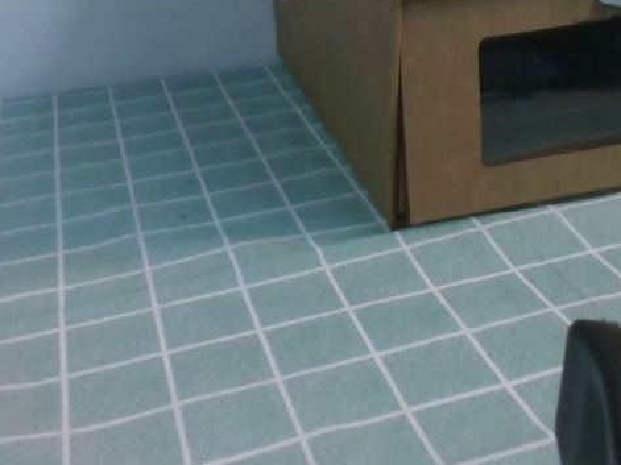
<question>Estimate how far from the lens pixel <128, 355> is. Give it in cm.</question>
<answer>40.4 cm.</answer>
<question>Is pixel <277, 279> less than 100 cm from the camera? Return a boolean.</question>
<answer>True</answer>
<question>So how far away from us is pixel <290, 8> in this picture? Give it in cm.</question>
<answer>67.2 cm.</answer>
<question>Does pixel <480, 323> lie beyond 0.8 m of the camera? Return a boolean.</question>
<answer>False</answer>
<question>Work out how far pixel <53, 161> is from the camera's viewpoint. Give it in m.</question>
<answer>0.605 m.</answer>
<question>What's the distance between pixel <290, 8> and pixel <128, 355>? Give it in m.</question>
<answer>0.375 m.</answer>
